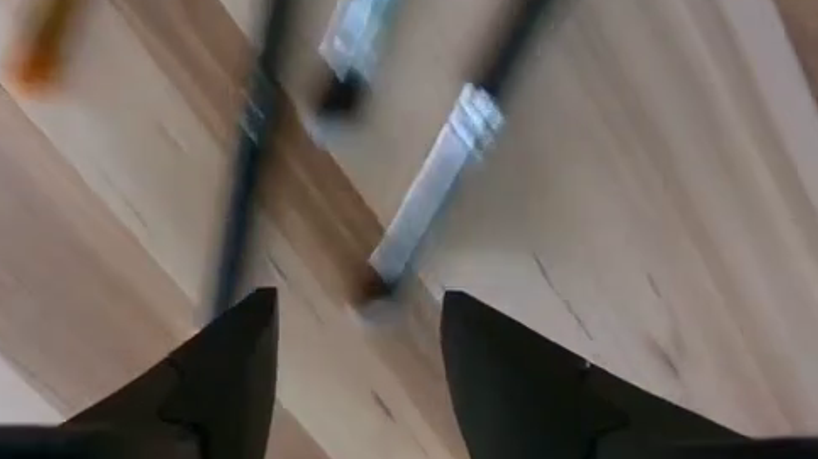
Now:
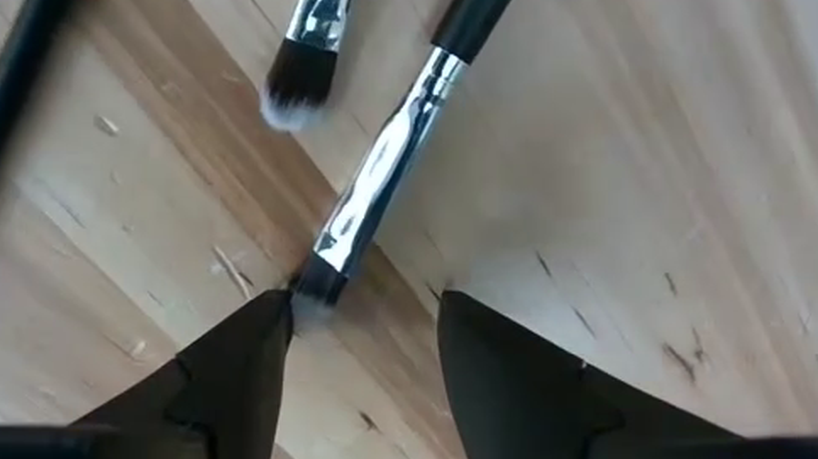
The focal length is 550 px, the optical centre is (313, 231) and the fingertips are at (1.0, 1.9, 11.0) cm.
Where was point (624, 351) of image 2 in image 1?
[613, 345]
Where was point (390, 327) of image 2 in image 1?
[410, 327]
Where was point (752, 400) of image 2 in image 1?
[730, 393]
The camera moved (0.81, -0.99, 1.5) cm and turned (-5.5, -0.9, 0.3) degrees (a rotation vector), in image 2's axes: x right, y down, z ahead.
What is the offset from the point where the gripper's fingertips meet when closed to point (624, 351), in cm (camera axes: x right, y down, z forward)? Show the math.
Match in image 1: (613, 345)
Lens distortion: small
Corrected for the turn = (613, 345) rotated by (5.5, 0.9, -0.3) degrees = (620, 290)
Parallax in y = 290 - 351 = -61 px
Pixels from centre = 290 - 231 = 59 px
Depth = (focal length · move down - pixels from centre · move ahead) / parallax = (550 · (-0.99) - 59 · 1.5) / (-61) = (-544.5 - 88.5) / (-61) = -633 / (-61) = 10.4 cm
Right of the camera = (x - centre x) · depth / focal length = (624 - 313) · 10.4 / 550 = 5.9 cm
Down from the camera = (y - centre y) · depth / focal length = (351 - 231) · 10.4 / 550 = 2.3 cm
Offset = (right, down, depth) - fingertips = (5.9, 2.3, 10.4) - (1.0, 1.9, 11.0) = (4.9, 0.4, -0.6) cm
Is that point where the fingertips would close? maybe
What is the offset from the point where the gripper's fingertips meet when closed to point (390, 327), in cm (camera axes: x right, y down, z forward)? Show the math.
Match in image 1: (410, 327)
Lens distortion: small
Corrected for the turn = (410, 327) rotated by (5.5, 0.9, -0.3) degrees = (418, 273)
Parallax in y = 273 - 327 = -54 px
Pixels from centre = 273 - 231 = 42 px
Depth = (focal length · move down - pixels from centre · move ahead) / parallax = (550 · (-0.99) - 42 · 1.5) / (-54) = (-544.5 - 63) / (-54) = -607.5 / (-54) = 11.2 cm
Right of the camera = (x - centre x) · depth / focal length = (390 - 313) · 11.2 / 550 = 1.6 cm
Down from the camera = (y - centre y) · depth / focal length = (327 - 231) · 11.2 / 550 = 2.0 cm
Offset = (right, down, depth) - fingertips = (1.6, 2.0, 11.2) - (1.0, 1.9, 11.0) = (0.6, 0.1, 0.2) cm
Is that point where the fingertips would close? yes
